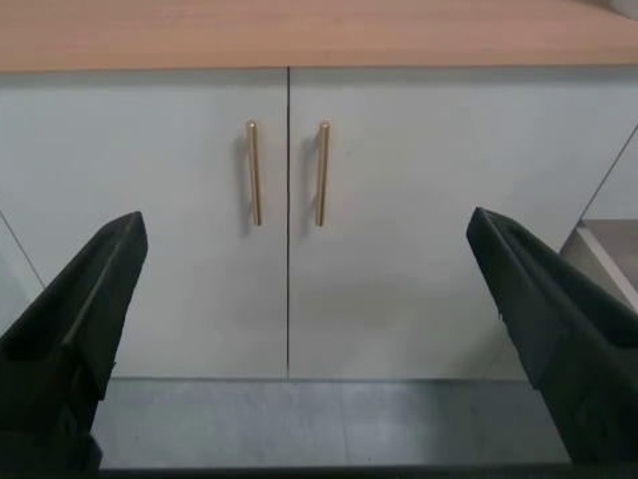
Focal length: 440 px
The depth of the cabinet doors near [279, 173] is 52.1 centimeters.
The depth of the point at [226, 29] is 44.9 centimeters.
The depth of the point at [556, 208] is 59.8 centimeters.
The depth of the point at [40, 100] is 42.7 centimeters.
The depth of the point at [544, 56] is 44.6 centimeters.
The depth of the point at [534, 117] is 49.9 centimeters.
